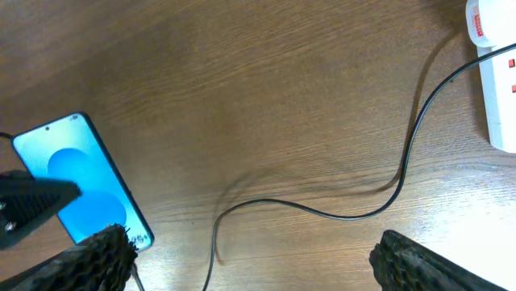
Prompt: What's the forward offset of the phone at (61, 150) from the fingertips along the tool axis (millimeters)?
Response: 159 mm

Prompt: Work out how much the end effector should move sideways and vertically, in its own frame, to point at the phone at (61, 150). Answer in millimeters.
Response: left by 195 mm / down by 42 mm

